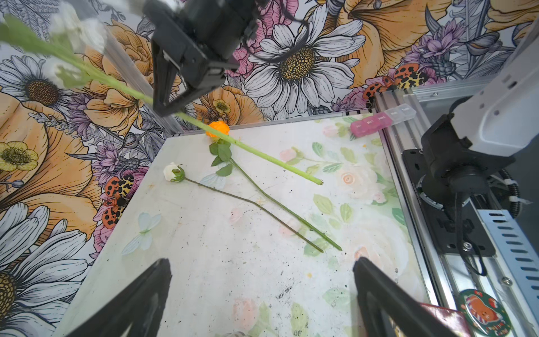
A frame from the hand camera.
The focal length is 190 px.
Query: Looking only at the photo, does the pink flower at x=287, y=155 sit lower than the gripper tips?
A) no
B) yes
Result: A)
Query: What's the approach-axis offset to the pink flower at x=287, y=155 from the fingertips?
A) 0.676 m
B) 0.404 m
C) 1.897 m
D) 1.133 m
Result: B)
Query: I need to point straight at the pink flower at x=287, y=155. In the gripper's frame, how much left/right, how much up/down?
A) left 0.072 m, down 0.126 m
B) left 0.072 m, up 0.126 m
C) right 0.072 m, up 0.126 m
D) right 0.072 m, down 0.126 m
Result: D)
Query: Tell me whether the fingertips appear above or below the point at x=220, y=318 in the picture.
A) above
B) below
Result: A)
